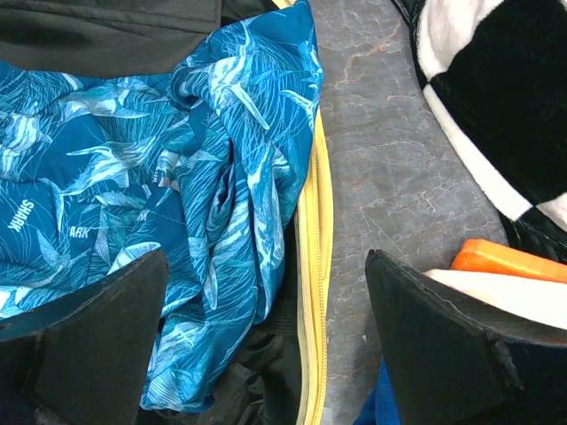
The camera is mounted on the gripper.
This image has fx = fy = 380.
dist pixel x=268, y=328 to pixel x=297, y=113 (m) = 0.136
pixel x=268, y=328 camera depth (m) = 0.247
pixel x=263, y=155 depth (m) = 0.207
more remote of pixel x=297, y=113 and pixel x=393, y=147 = pixel x=393, y=147
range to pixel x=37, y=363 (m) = 0.065
